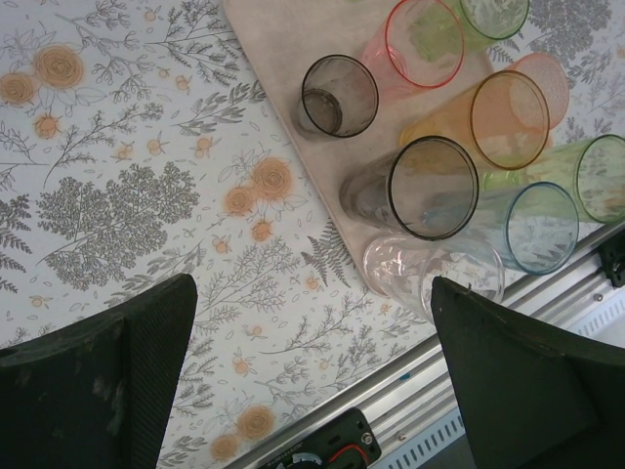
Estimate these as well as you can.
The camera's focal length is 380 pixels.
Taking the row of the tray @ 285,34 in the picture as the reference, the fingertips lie below it.
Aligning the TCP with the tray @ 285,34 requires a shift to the left.
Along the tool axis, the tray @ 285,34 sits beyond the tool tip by 34 centimetres.
